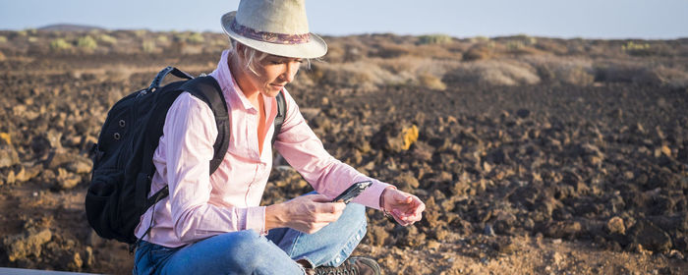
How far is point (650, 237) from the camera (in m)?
3.932
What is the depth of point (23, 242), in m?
3.689
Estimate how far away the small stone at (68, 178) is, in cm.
506.2
